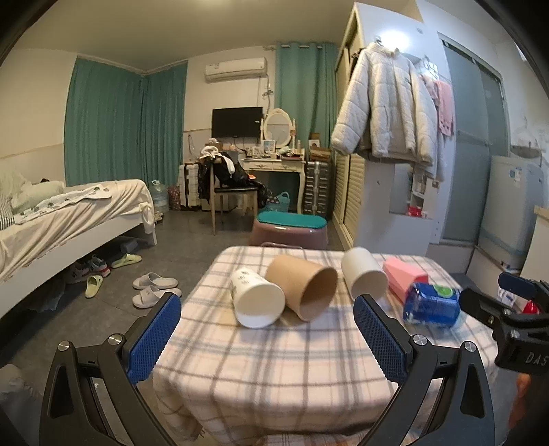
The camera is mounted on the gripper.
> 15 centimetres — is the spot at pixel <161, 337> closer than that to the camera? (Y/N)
Y
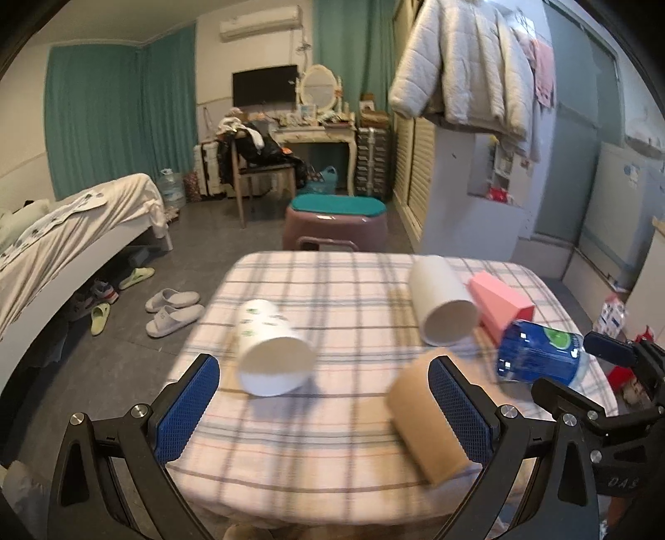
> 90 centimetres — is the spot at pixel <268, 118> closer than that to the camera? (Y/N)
N
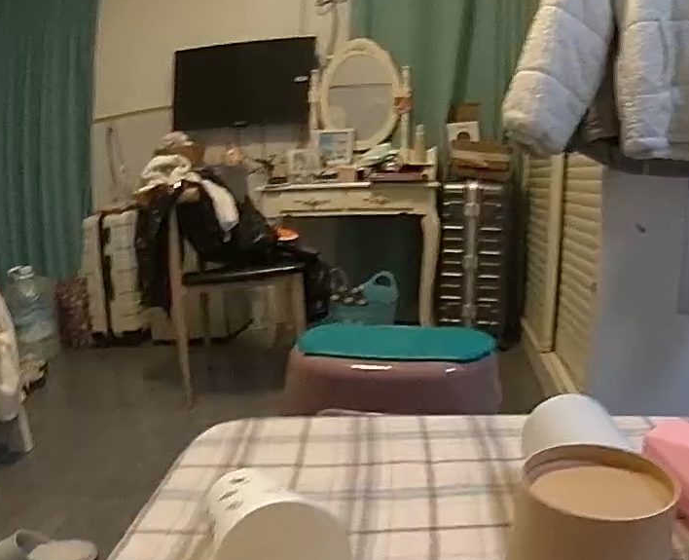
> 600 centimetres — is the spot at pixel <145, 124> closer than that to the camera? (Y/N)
Y
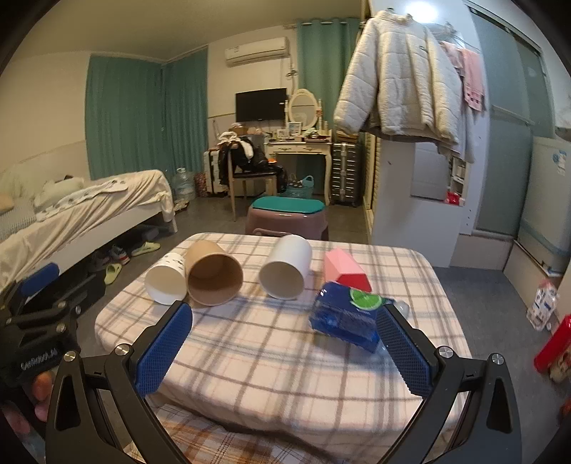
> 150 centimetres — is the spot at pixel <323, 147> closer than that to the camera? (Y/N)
N
